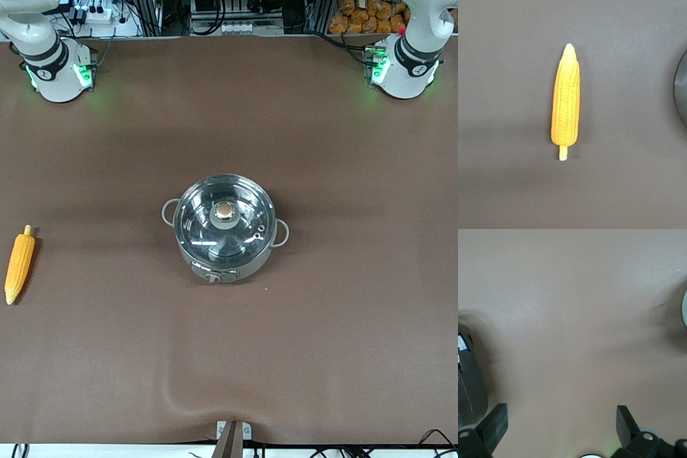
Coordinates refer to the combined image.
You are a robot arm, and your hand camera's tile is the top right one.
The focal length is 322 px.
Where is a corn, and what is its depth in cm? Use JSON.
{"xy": [567, 102], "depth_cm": 55.2}
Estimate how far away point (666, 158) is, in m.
0.611
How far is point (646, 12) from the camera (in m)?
0.572
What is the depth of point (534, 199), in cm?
63.0
